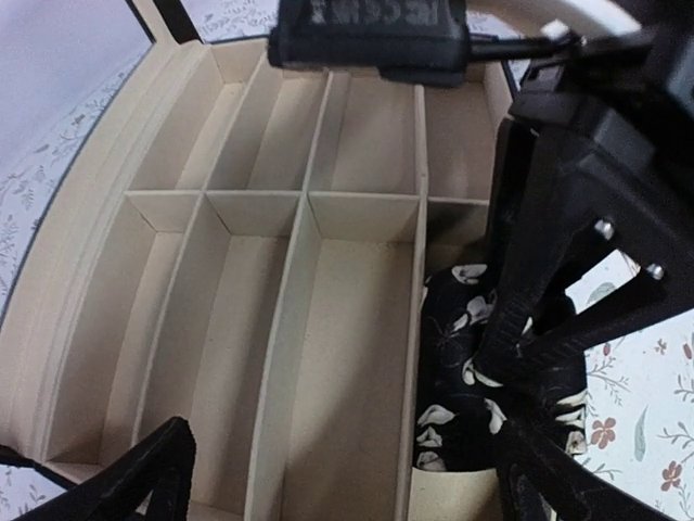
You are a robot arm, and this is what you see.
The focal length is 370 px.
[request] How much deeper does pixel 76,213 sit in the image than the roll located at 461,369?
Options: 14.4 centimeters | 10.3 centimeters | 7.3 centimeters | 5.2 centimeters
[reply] 7.3 centimeters
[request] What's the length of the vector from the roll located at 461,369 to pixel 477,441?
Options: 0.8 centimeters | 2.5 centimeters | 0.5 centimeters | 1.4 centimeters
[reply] 2.5 centimeters
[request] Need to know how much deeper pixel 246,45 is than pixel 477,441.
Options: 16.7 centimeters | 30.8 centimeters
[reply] 16.7 centimeters
